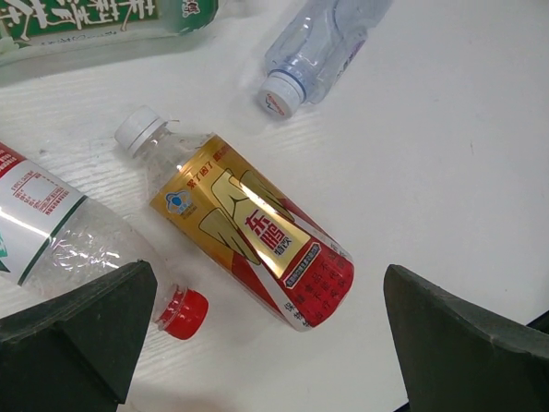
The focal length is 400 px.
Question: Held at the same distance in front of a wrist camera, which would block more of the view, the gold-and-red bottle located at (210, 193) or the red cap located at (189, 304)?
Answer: the gold-and-red bottle

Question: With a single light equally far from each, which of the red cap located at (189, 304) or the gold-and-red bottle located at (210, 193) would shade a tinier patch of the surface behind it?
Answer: the red cap

